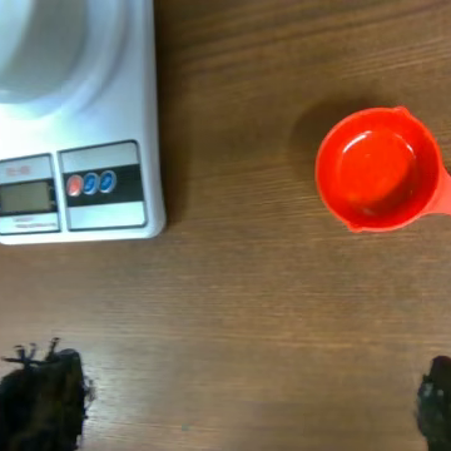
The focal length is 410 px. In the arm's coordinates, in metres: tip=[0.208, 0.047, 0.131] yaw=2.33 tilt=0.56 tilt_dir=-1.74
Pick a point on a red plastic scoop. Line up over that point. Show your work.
Red plastic scoop: pixel (385, 182)
Where the gripper would land: (349, 290)
Error right in the image ≈ 0.019 m
Error up in the image ≈ 0.059 m
Image right, in the arm's axes = (cos(yaw), sin(yaw)) = (cos(2.33), sin(2.33)) = (-0.688, 0.725)
Image up, in the arm's axes = (-sin(yaw), cos(yaw)) = (-0.725, -0.688)
Move = error right × image right + error up × image up = 0.019 × (-0.688, 0.725) + 0.059 × (-0.725, -0.688) = (-0.056, -0.027) m
New position = tip + move = (0.208, 0.047) + (-0.056, -0.027) = (0.152, 0.020) m
Length of the move = √((-0.056)² + (-0.027)²) = 0.062 m
Lined up before moving (within 0.02 m)? 0.062 ≥ 0.02, so no
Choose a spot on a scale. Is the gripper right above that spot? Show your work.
Scale: pixel (68, 139)
Where the gripper would land: (349, 290)
Error right in the image ≈ -0.185 m
Error up in the image ≈ 0.094 m
Image right, in the arm's axes = (cos(yaw), sin(yaw)) = (cos(2.33), sin(2.33)) = (-0.688, 0.725)
Image up, in the arm's axes = (-sin(yaw), cos(yaw)) = (-0.725, -0.688)
Move = error right × image right + error up × image up = -0.185 × (-0.688, 0.725) + 0.094 × (-0.725, -0.688) = (0.059, -0.199) m
New position = tip + move = (0.208, 0.047) + (0.059, -0.199) = (0.267, -0.152) m
Length of the move = √(0.059² + (-0.199)²) = 0.208 m
Lined up (within 0.02 m)? 0.208 ≥ 0.02, so no
